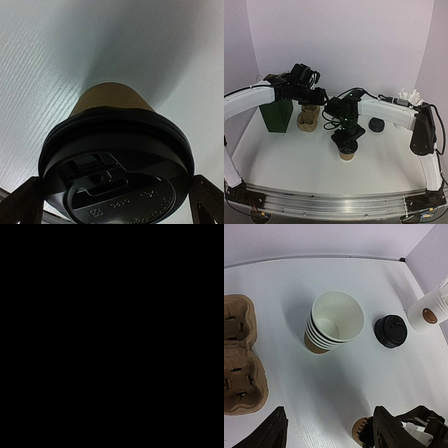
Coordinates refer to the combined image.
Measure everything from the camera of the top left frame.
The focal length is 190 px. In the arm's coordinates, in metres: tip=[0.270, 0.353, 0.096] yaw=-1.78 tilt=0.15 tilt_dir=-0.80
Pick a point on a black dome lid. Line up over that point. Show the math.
Black dome lid: at (116, 165)
Going straight down, the gripper lands at: (116, 188)
Error right in the image ≈ -0.001 m
Error up in the image ≈ 0.026 m
Image right, in the arm's axes = (cos(yaw), sin(yaw)) = (cos(-1.78), sin(-1.78)) = (-0.208, -0.978)
Image up, in the arm's axes = (-sin(yaw), cos(yaw)) = (0.978, -0.208)
Move = error right × image right + error up × image up = -0.001 × (-0.208, -0.978) + 0.026 × (0.978, -0.208) = (0.026, -0.004) m
Target = tip + move = (0.270, 0.353) + (0.026, -0.004) = (0.296, 0.349) m
Distance to move = √(0.026² + (-0.004)²) = 0.026 m
Lined up before moving (within 0.02 m)? 0.026 ≥ 0.02, so no
